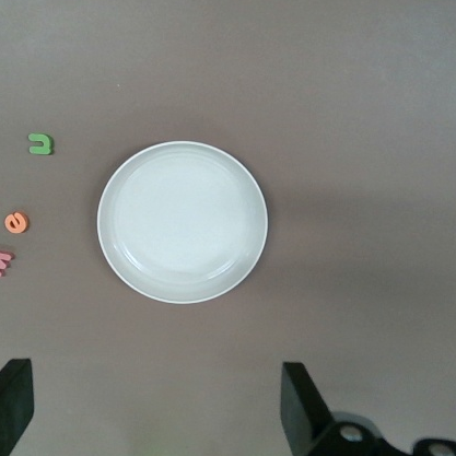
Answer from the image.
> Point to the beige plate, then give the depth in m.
182,222, 0.512 metres
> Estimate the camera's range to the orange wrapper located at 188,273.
orange wrapper not found
